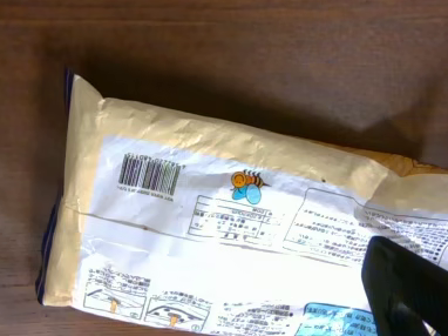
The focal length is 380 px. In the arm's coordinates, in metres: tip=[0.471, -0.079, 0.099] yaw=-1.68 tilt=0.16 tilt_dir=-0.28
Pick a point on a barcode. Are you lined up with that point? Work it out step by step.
Barcode: at (148, 173)
Going straight down, the gripper lands at: (173, 155)
Error right in the picture ≈ -0.011 m
Error up in the picture ≈ -0.009 m
Picture right, in the arm's axes = (cos(yaw), sin(yaw)) = (cos(-1.68), sin(-1.68)) = (-0.109, -0.994)
Picture up, in the arm's axes = (-sin(yaw), cos(yaw)) = (0.994, -0.109)
Move = error right * picture right + error up * picture up = -0.011 * (-0.109, -0.994) + (-0.009) * (0.994, -0.109) = (-0.008, 0.012) m
Goal = tip + move = (0.471, -0.079) + (-0.008, 0.012) = (0.463, -0.067) m
Distance to move = sqrt((-0.008)^2 + 0.012^2) = 0.014 m
Lined up (within 0.02 m)? 0.014 < 0.02, so yes
